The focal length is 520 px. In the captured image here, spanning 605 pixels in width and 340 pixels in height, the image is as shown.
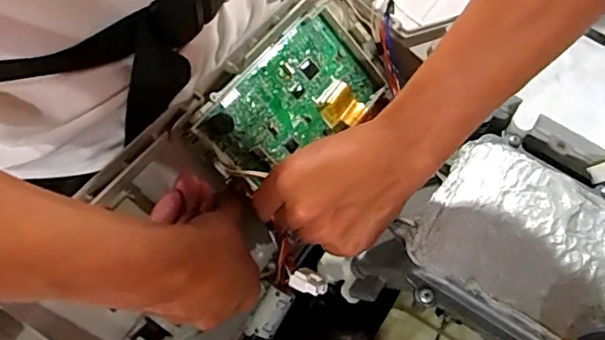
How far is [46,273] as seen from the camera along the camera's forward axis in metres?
0.224

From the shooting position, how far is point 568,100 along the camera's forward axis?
1.318 ft

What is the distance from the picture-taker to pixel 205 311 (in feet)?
1.065

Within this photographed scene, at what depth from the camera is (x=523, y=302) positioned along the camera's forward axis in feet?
1.023

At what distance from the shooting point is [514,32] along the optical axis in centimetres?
25.8

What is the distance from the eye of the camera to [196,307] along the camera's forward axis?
31.3cm

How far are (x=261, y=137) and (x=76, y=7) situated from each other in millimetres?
186

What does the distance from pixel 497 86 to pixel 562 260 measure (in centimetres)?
13.4

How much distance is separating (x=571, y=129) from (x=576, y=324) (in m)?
0.159

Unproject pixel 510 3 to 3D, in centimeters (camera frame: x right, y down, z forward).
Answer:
(10.8, -8.6, 25.5)

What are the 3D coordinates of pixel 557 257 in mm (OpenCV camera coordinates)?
(170, 58, 329)

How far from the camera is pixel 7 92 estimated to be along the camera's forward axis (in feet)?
0.971

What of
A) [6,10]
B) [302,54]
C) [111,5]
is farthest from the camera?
[302,54]

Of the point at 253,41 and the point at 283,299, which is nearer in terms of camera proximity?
the point at 283,299

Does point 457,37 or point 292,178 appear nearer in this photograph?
point 457,37

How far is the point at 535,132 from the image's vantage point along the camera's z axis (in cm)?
40.9

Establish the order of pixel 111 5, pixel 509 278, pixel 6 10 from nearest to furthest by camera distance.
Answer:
pixel 6 10
pixel 111 5
pixel 509 278

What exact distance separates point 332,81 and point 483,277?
0.218 m

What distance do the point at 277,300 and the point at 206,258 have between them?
85 mm

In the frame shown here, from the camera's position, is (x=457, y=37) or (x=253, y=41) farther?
(x=253, y=41)

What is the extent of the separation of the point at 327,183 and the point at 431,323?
15.3 centimetres

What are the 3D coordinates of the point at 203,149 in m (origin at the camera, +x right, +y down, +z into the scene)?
(-0.071, -0.016, 0.401)

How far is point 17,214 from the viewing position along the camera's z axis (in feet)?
0.699
